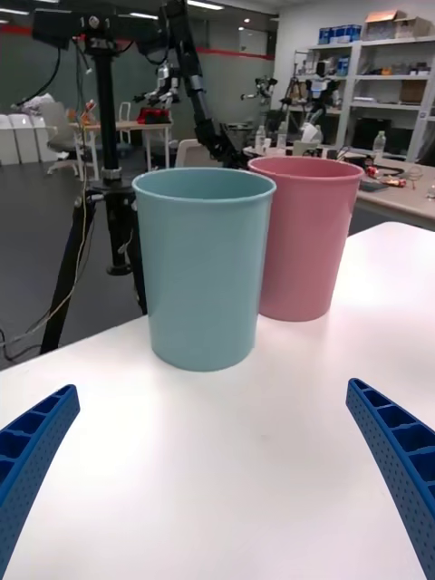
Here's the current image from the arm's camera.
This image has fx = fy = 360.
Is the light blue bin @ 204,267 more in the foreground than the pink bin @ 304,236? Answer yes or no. Yes
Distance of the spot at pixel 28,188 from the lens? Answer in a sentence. The spot at pixel 28,188 has a depth from the camera of 4.89 m.
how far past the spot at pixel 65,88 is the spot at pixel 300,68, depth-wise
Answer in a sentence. Taking the spot at pixel 65,88 as the reference, the spot at pixel 300,68 is farther away by 1.06 m.
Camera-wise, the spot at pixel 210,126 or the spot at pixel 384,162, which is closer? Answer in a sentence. Measured from the camera, the closer of the spot at pixel 210,126 and the spot at pixel 384,162 is the spot at pixel 210,126.
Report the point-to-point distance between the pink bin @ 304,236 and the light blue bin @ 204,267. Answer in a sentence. The vector from the pink bin @ 304,236 to the light blue bin @ 204,267 has a length of 0.18 m.
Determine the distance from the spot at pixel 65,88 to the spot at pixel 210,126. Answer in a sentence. The distance from the spot at pixel 65,88 to the spot at pixel 210,126 is 6.90 m.
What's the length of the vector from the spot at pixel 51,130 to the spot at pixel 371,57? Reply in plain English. Straight-line distance, the spot at pixel 51,130 to the spot at pixel 371,57: 5.69 m.
